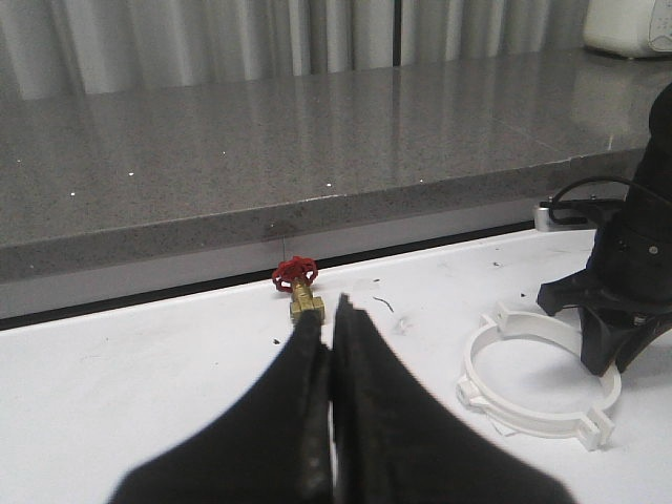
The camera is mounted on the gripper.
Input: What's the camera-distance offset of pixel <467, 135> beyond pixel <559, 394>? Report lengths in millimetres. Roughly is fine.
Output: 308
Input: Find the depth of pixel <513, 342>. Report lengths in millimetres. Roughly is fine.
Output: 498
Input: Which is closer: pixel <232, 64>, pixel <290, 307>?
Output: pixel <290, 307>
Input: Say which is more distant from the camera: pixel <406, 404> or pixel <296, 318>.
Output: pixel <296, 318>
